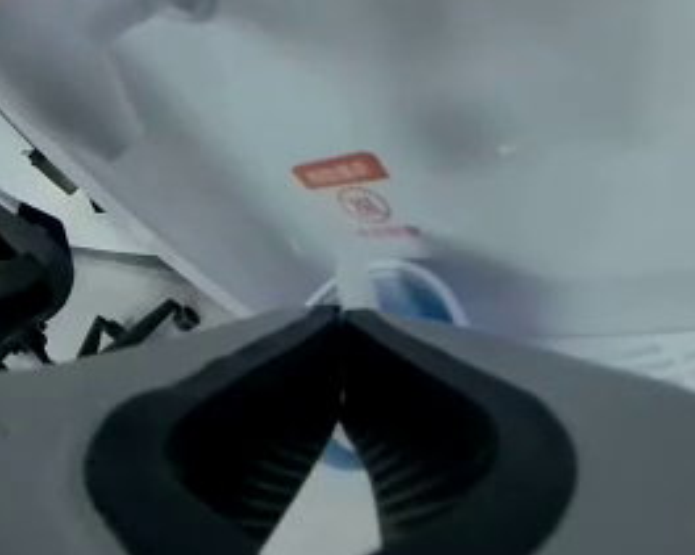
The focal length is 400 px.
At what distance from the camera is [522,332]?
0.569 ft

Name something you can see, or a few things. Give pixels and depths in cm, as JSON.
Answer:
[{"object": "small blue paper cup", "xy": [411, 298], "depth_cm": 16.4}]

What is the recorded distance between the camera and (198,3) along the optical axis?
77 mm

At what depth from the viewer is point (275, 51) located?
85 millimetres

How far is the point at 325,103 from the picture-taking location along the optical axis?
0.096m

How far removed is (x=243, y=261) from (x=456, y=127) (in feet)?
0.371

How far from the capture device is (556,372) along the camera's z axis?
7.7 cm

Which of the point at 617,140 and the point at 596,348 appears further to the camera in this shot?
the point at 596,348

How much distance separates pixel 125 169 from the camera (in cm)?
12.9

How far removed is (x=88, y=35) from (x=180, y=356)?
0.066m

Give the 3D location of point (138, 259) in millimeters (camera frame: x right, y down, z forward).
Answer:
(-762, -29, 1400)

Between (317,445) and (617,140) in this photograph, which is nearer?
(617,140)

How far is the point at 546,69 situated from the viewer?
6.6 centimetres

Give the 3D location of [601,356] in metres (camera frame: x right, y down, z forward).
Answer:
(0.102, 0.038, 0.158)

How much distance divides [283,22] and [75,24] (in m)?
0.045

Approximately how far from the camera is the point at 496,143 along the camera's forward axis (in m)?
0.089

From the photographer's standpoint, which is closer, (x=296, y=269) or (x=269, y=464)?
(x=269, y=464)

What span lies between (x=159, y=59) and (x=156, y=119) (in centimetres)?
2.3
